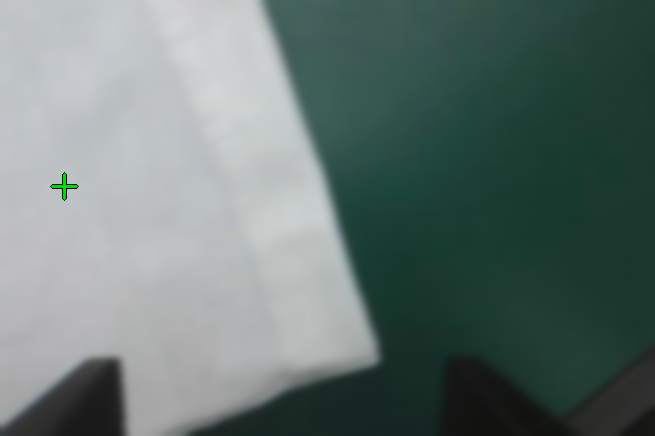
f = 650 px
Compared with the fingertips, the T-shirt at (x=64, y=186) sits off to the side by 5.3cm left.
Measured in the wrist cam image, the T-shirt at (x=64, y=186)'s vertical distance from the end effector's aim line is 2.8cm up.
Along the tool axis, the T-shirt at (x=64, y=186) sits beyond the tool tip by 4.7cm.
